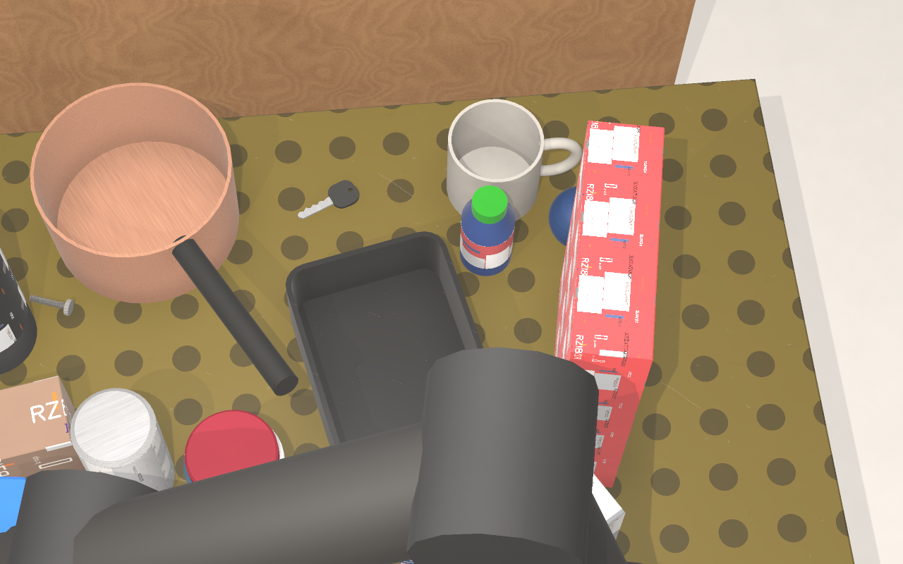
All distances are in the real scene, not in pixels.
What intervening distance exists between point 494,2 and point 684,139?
369 millimetres

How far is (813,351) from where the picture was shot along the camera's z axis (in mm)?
2168

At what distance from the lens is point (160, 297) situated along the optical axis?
1.49 m

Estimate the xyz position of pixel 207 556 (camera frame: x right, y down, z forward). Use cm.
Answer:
(-14.1, 15.9, 98.5)

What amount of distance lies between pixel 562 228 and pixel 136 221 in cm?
38.0

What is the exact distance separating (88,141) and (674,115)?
536mm

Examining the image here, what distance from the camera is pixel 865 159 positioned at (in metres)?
2.29

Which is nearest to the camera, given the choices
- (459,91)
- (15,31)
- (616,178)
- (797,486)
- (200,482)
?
(200,482)

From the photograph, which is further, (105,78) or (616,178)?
(105,78)

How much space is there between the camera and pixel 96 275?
145.4 cm

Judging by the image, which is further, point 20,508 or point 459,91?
point 459,91

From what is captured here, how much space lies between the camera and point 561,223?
4.874 feet

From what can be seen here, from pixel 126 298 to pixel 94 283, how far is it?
31 millimetres

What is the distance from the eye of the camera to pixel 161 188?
1.54m

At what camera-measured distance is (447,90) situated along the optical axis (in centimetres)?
200.8

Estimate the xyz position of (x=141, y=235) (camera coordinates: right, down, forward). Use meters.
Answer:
(-0.276, -0.041, 1.518)

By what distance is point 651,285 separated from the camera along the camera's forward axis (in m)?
1.21
